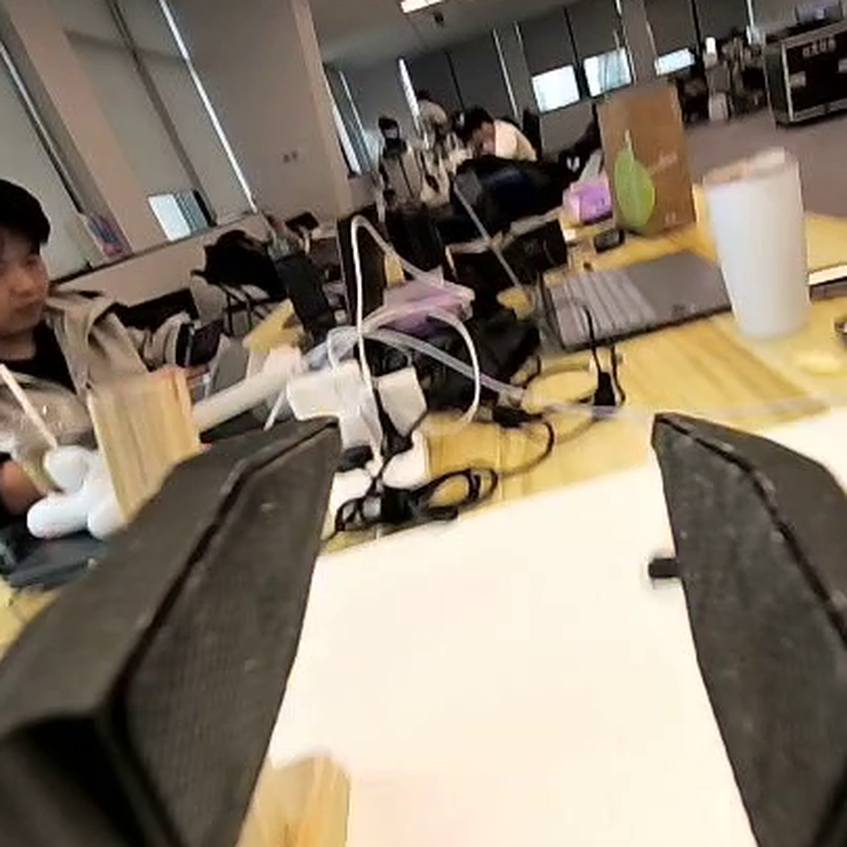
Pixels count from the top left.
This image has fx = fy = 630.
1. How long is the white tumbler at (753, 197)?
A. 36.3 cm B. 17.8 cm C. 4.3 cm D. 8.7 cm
B. 17.8 cm
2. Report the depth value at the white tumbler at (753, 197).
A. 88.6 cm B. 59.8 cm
B. 59.8 cm
